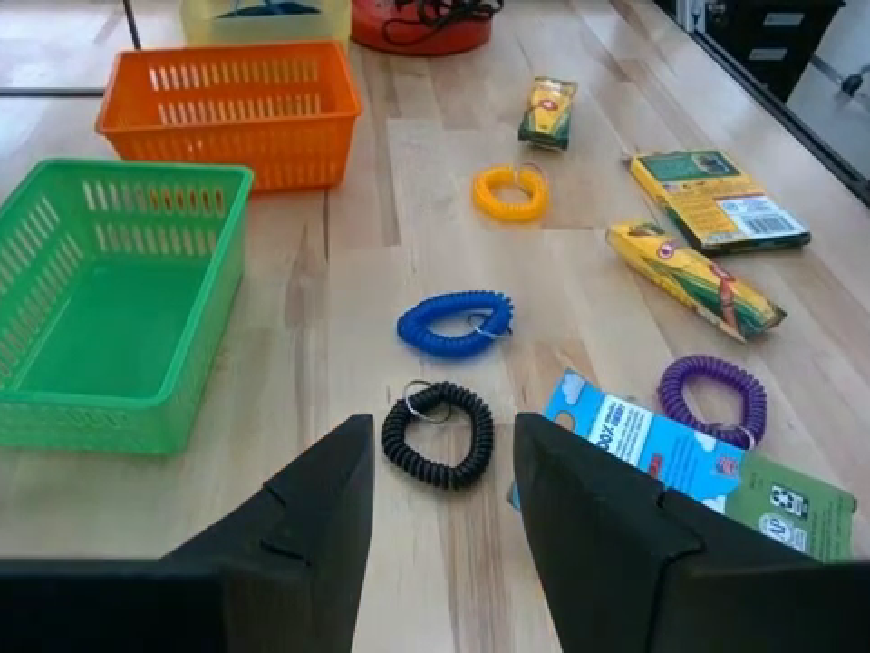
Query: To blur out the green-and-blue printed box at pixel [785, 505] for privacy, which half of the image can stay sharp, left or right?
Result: left
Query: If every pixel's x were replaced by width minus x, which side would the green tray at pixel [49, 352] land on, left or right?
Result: right
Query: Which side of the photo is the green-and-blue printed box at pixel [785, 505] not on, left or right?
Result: left
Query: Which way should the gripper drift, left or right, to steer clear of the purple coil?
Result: left
